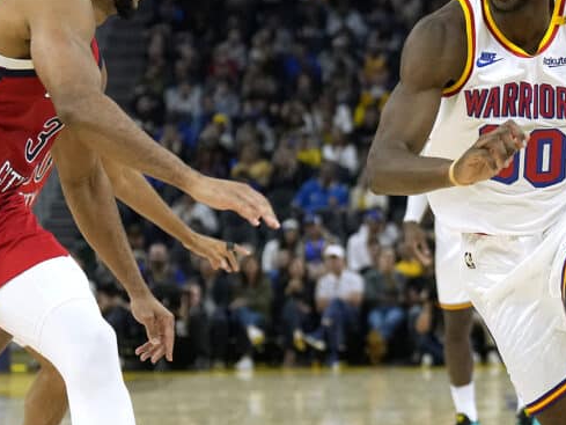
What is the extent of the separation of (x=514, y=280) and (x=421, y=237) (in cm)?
264

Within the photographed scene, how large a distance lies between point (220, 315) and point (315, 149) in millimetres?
3716

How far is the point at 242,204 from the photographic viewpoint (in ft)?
12.2

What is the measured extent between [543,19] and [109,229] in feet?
5.22

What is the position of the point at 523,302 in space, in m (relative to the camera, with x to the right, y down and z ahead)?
(0.81, 0.30, 5.10)

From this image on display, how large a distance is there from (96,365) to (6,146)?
0.75m

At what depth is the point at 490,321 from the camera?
17.3 feet

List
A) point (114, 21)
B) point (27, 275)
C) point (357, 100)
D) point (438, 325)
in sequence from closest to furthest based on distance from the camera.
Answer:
point (27, 275) < point (438, 325) < point (357, 100) < point (114, 21)

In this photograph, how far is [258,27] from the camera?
2296cm

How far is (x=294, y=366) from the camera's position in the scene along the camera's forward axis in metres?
16.1

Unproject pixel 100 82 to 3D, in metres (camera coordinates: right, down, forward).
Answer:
(-0.48, -0.34, 4.07)

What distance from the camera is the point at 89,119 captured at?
3.90 m

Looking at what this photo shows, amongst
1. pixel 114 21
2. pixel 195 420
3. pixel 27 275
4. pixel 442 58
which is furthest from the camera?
pixel 114 21

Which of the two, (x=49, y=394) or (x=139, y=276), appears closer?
(x=139, y=276)

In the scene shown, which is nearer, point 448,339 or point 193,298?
point 448,339

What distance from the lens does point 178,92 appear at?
2089cm

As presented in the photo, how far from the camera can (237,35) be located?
870 inches

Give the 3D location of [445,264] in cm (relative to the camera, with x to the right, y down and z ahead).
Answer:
(81, 26, 763)

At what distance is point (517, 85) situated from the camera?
16.5 ft

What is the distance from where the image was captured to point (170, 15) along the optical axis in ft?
76.6

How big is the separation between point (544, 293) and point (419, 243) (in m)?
2.65

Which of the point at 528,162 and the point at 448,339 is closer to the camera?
the point at 528,162

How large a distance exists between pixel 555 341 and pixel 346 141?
1417 cm
